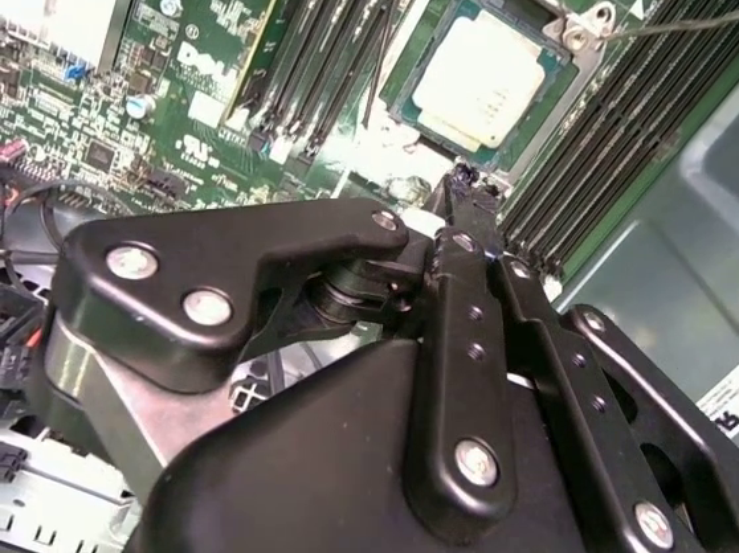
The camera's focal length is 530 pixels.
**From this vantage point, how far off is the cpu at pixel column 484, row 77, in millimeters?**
Approx. 207 millimeters

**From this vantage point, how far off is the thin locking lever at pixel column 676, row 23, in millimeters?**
Approx. 201 millimeters

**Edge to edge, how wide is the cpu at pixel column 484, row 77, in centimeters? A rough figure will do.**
Approx. 4 centimeters

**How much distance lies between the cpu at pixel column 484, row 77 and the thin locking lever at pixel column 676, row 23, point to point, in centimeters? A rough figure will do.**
Approx. 8 centimeters

